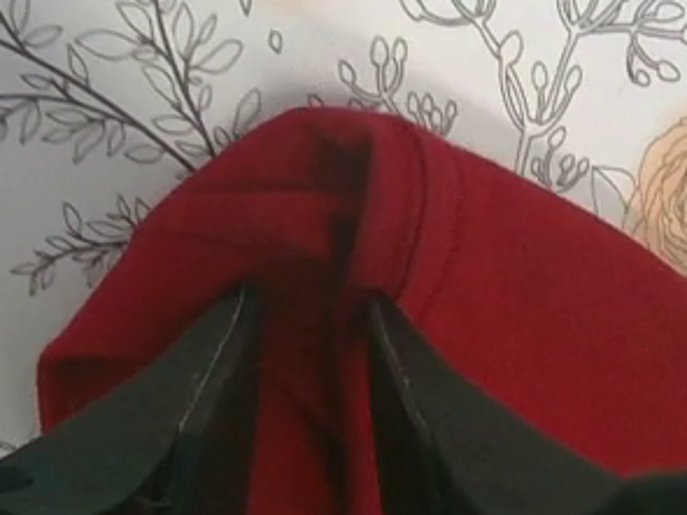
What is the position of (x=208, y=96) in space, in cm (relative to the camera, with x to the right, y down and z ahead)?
(-2.2, -2.6, 14.4)

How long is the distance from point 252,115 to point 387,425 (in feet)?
0.195

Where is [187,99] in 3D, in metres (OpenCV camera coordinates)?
(-0.025, -0.025, 0.143)

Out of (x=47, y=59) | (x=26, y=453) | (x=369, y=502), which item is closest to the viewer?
(x=26, y=453)

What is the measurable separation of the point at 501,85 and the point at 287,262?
0.049 metres

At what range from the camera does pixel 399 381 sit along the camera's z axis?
10.5cm

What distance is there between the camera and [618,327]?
166mm

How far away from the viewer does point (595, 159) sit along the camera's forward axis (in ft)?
0.549

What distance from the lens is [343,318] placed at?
0.492 ft

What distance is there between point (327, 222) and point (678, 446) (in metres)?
0.086

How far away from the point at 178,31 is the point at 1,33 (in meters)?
0.026

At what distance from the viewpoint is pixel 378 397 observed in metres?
0.116

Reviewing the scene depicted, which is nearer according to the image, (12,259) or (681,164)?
(12,259)

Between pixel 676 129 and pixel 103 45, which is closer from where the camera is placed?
pixel 103 45

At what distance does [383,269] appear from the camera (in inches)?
5.74

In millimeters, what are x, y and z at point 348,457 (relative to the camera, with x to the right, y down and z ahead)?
(1, 34, 158)

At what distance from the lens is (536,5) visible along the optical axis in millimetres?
157

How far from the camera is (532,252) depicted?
0.156 m

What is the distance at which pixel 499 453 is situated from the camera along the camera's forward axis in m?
0.084

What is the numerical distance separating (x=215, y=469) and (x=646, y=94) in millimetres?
112

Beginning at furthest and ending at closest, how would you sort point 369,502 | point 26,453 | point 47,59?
1. point 369,502
2. point 47,59
3. point 26,453

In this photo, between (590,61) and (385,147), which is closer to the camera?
(385,147)
